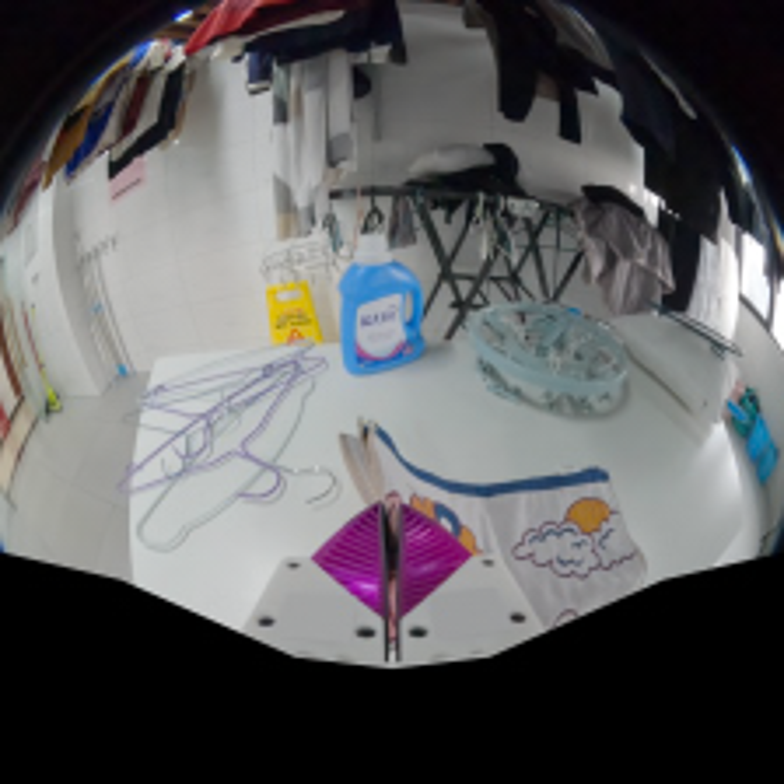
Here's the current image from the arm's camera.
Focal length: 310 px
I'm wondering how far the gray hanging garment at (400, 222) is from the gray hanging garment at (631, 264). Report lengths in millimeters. Approximately 968mm
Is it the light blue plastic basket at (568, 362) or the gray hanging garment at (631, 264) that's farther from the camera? The gray hanging garment
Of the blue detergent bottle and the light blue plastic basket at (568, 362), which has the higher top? The blue detergent bottle
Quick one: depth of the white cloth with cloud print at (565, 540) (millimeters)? Approximately 258mm
